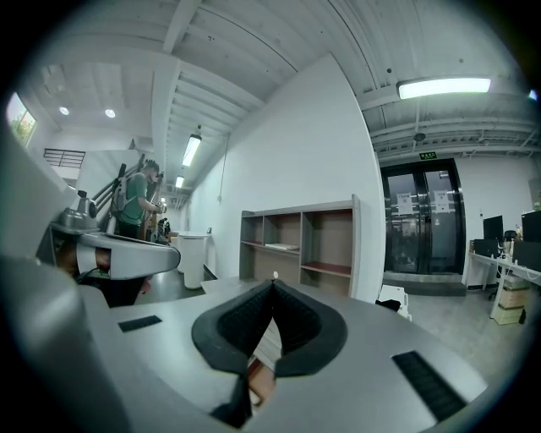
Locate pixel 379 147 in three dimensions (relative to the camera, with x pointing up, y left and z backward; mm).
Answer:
(1377, -2133, -1891)

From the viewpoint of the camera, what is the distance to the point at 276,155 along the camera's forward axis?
1.02m

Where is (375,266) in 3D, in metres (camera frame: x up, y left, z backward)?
(-0.223, -0.464, -0.459)

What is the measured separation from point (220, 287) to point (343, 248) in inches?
33.25

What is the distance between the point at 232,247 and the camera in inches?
56.16

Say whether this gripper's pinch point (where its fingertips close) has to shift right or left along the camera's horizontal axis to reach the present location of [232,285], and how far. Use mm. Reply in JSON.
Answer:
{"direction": "left", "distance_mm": 299}

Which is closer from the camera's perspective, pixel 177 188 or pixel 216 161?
pixel 216 161

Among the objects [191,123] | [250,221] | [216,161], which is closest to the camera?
[250,221]

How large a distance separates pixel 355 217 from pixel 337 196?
216 mm

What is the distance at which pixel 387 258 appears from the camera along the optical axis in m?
2.18

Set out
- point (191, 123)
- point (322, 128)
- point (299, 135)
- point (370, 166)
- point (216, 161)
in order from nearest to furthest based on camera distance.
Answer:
point (370, 166) < point (322, 128) < point (299, 135) < point (191, 123) < point (216, 161)

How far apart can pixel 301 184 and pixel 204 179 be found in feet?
9.44

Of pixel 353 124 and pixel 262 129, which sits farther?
pixel 262 129

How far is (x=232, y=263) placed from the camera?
1396mm

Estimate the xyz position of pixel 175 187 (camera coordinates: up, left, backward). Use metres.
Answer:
(0.977, 3.169, -3.547)

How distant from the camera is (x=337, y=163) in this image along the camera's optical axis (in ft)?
2.10

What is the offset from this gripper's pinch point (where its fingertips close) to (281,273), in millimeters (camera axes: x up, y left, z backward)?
(-346, -70, -750)

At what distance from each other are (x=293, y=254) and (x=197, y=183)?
151.87 inches

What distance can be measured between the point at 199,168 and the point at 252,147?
8.643 feet

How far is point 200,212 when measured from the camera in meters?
2.74

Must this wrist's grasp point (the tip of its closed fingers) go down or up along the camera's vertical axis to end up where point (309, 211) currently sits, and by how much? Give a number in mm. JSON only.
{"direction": "up", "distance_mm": 83}

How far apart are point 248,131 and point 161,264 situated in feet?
5.92

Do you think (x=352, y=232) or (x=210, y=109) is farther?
(x=210, y=109)

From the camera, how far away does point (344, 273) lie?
0.46 metres

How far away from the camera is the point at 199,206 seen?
294.8cm

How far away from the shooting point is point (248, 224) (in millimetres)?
1108

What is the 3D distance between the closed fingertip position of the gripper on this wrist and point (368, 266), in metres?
0.61
